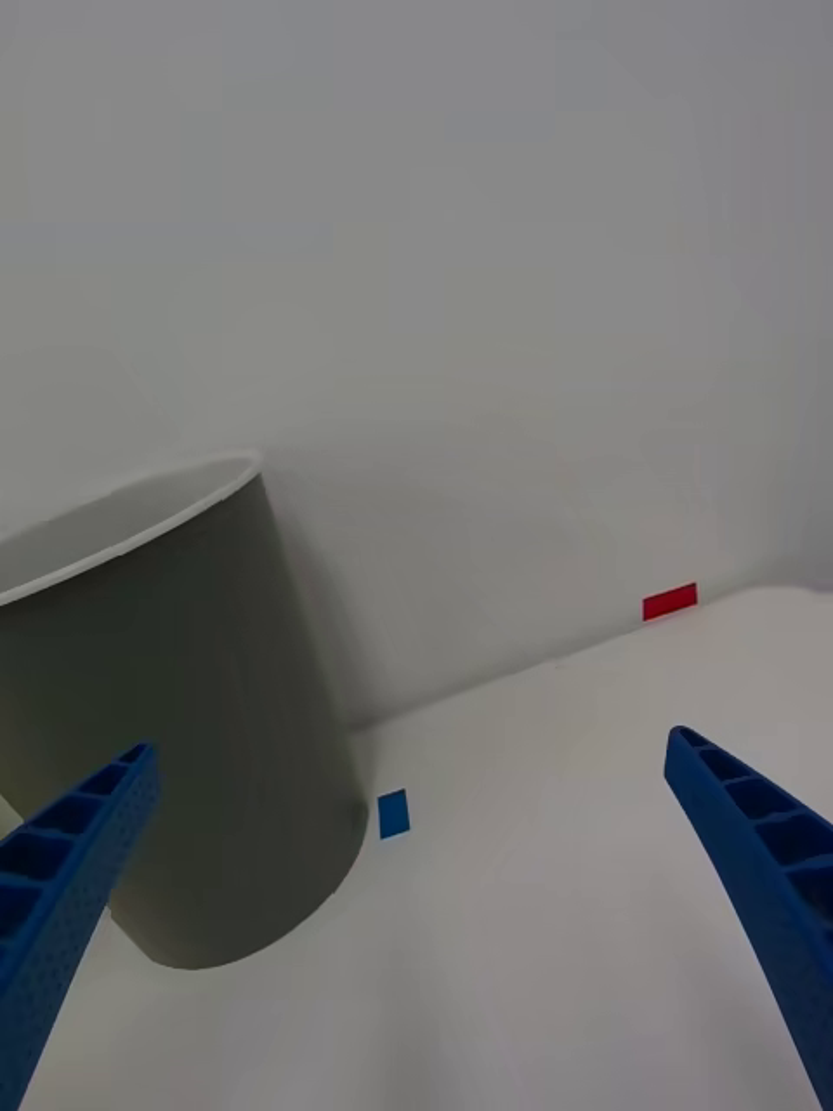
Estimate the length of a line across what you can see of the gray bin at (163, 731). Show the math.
Real span: about 28.2 cm
Edges: (87, 502), (238, 959)
Span in pixels = sqrt((238 - 87)^2 + (959 - 502)^2) = 481 px
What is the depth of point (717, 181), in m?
0.43
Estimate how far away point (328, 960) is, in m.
0.34
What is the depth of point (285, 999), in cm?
32.5
